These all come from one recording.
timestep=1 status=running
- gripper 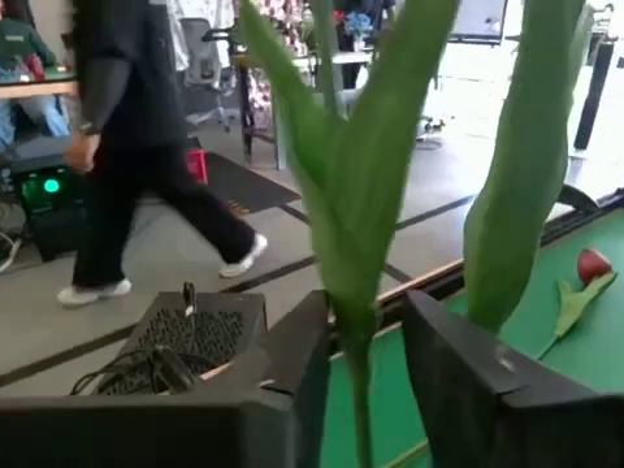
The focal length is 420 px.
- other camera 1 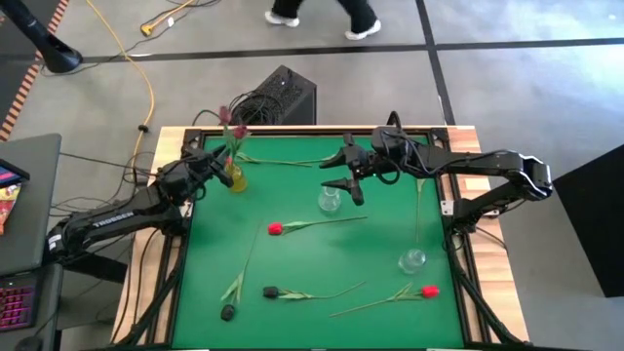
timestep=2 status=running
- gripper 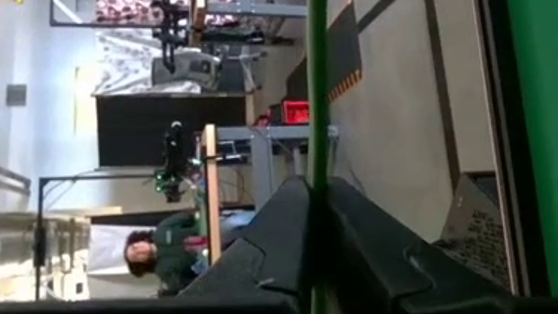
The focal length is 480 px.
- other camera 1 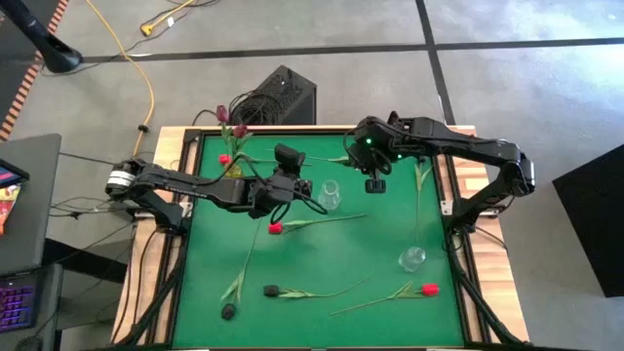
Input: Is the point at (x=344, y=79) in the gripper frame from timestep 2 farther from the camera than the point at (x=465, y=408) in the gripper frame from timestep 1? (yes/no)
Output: Yes
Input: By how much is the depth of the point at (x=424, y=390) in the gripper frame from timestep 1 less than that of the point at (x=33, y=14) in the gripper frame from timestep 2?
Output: 401.8 centimeters
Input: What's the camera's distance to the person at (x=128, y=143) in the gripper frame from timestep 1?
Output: 141.6 centimeters
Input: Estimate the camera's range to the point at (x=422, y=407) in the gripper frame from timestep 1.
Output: 8.6 centimeters
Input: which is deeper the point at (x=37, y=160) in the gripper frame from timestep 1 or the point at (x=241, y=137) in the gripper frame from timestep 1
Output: The point at (x=241, y=137) in the gripper frame from timestep 1
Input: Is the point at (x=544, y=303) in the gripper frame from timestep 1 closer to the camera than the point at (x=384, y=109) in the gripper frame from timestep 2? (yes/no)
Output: Yes
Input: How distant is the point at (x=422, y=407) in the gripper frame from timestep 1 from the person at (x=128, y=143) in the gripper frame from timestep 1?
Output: 151.0 centimeters
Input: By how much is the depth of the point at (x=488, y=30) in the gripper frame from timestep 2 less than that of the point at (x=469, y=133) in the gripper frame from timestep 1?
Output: 376.8 centimeters
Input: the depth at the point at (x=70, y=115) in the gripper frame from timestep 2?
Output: 420.1 centimeters
